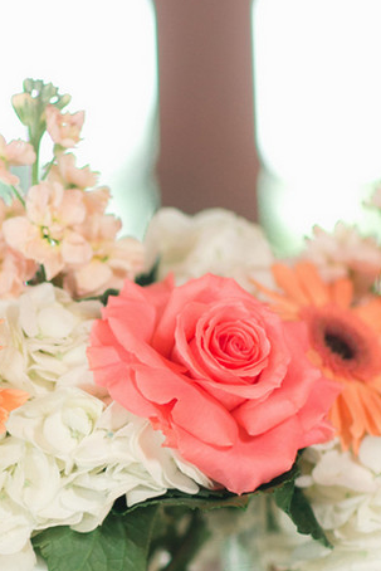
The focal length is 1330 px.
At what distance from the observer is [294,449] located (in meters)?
0.71

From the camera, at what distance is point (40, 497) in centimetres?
71

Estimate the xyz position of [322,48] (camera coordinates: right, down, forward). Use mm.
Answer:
(297, -535, 3092)

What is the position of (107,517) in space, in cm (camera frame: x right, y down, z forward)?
(-5, 13, 75)

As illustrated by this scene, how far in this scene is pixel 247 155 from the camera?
9.93 ft

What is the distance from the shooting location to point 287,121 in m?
3.07

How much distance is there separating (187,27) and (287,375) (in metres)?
2.39

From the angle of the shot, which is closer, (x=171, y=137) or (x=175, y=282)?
(x=175, y=282)

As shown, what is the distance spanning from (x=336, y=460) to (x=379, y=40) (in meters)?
2.44

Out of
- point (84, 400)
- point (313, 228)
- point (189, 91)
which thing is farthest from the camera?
point (189, 91)

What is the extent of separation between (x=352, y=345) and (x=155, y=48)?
7.44ft

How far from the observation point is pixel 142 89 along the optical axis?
3.03 metres

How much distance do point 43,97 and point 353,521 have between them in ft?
1.05

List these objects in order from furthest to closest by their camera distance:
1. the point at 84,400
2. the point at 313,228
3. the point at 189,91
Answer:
the point at 189,91
the point at 313,228
the point at 84,400

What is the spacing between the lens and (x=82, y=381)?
2.41ft

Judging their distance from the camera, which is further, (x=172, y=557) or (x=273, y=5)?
(x=273, y=5)

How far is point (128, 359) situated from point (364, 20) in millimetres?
2541

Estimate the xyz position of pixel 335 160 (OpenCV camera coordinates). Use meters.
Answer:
(0.33, -0.28, 3.07)

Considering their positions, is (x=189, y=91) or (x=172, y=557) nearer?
(x=172, y=557)

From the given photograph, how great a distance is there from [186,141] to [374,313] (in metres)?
2.18

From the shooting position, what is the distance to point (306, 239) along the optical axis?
2.98 ft

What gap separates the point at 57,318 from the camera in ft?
2.45

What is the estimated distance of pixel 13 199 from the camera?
0.80 metres
